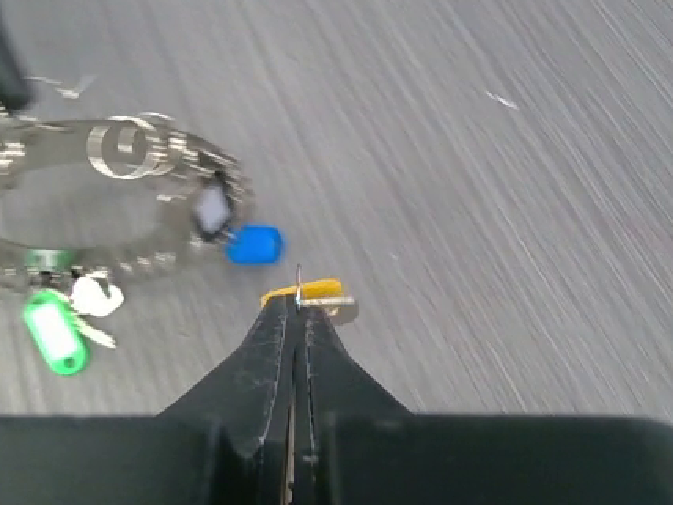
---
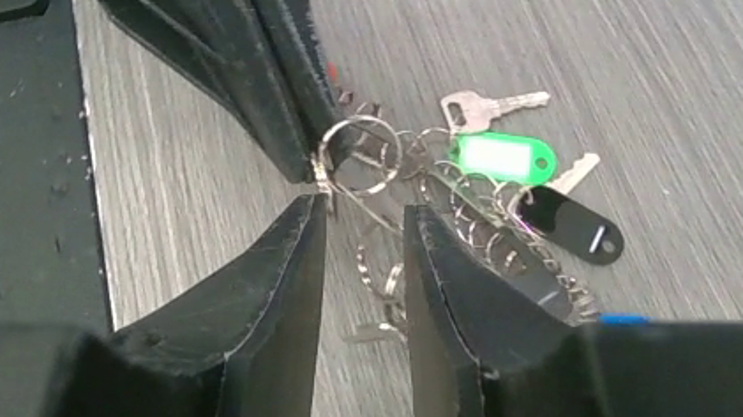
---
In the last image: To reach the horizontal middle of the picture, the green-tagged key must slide left.
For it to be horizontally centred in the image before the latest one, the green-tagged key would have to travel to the right.
